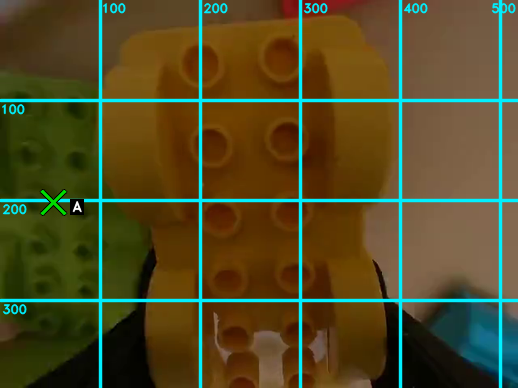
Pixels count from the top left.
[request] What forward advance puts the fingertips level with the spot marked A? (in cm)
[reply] The spot marked A: 1.7 cm.
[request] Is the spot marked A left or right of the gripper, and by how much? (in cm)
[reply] 6.7 cm to the left, roughly.
